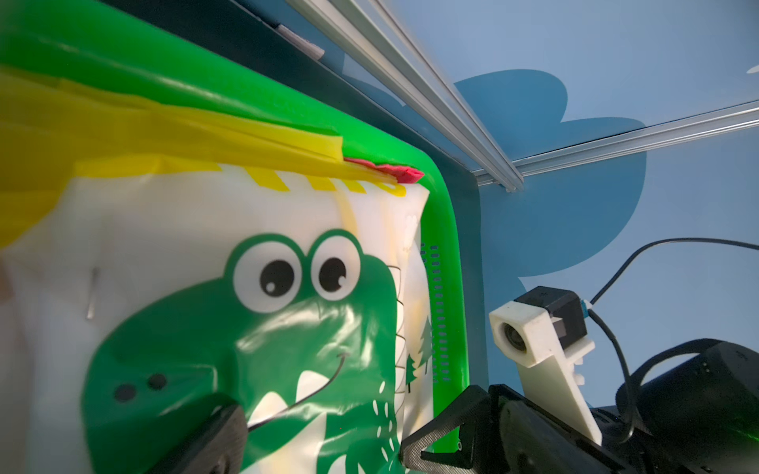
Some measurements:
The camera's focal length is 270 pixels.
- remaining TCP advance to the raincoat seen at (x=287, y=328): 0.017 m
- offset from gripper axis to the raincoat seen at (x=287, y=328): left: 0.035 m; up: 0.014 m
